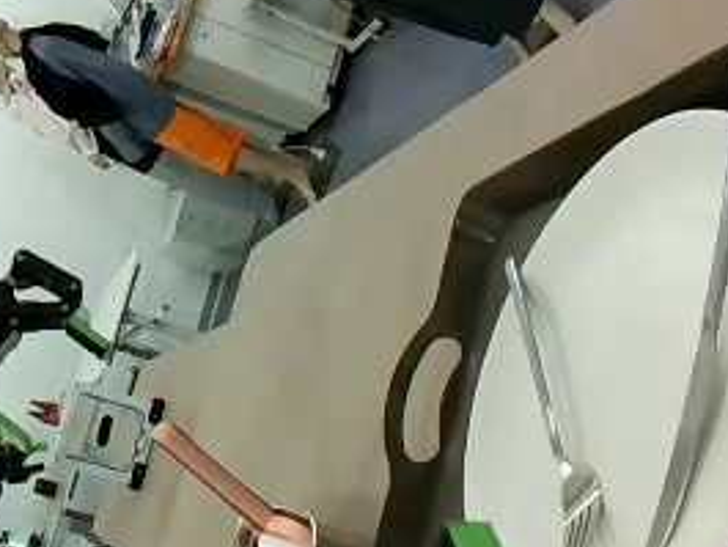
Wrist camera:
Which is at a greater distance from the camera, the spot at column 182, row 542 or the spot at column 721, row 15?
The spot at column 182, row 542
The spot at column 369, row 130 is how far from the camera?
Around 392.5 centimetres
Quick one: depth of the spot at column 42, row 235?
Around 494.8 centimetres
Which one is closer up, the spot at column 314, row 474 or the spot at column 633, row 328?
The spot at column 633, row 328
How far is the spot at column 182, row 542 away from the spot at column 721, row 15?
Around 89.3 centimetres
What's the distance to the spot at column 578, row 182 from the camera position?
Around 59.4 centimetres
